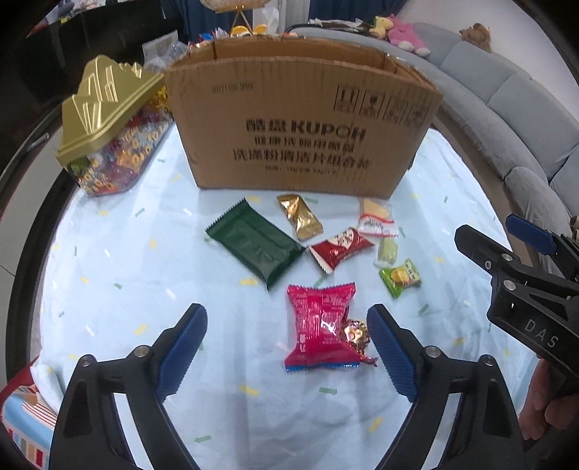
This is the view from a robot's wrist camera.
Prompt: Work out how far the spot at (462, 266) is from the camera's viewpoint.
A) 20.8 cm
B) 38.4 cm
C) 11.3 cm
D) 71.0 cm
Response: A)

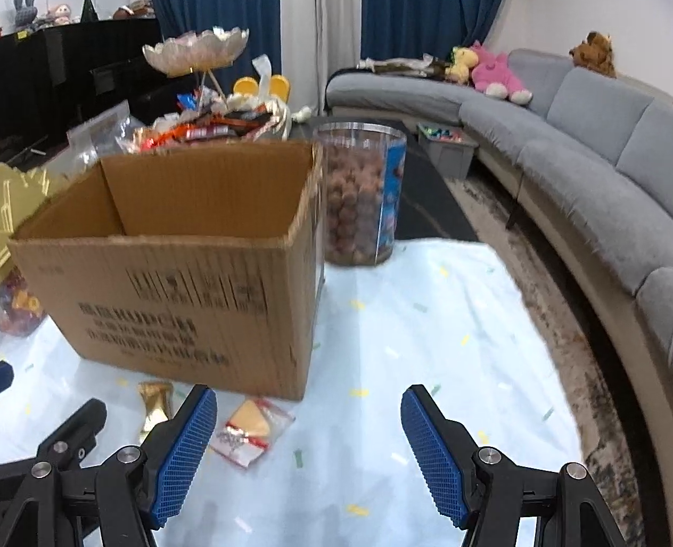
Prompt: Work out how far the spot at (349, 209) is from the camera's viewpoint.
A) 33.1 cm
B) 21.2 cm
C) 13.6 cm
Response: A)

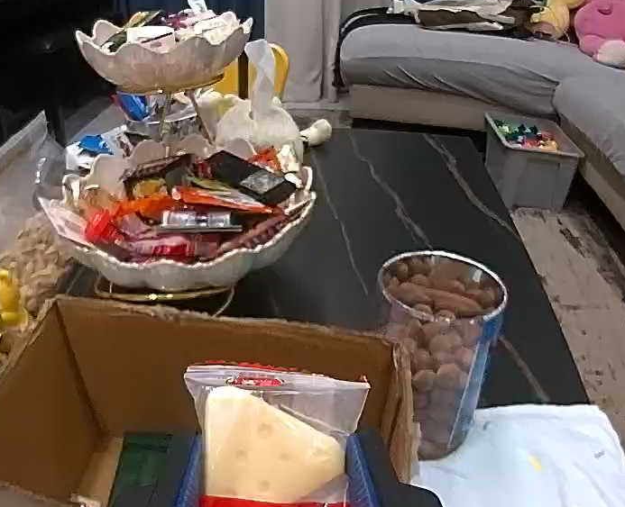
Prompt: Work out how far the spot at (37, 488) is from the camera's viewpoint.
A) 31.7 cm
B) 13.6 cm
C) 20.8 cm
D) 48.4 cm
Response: A)

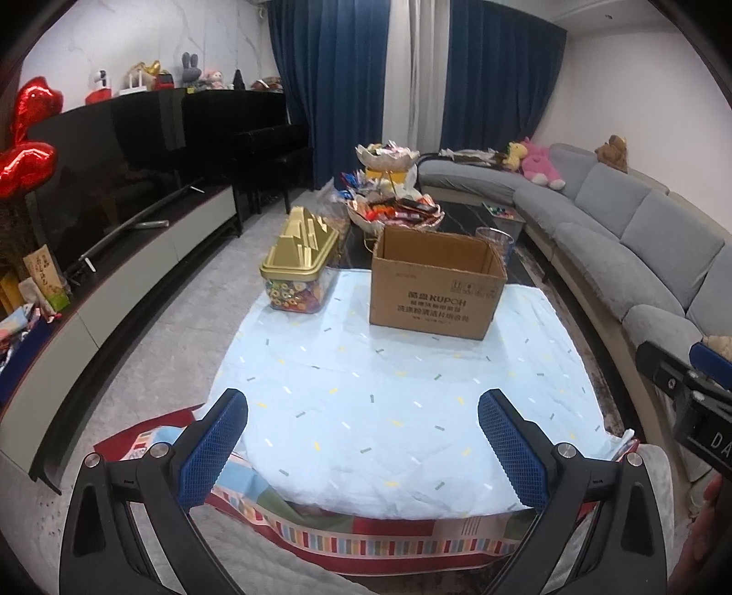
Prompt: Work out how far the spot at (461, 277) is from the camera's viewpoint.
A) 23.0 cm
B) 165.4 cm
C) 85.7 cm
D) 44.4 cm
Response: D)

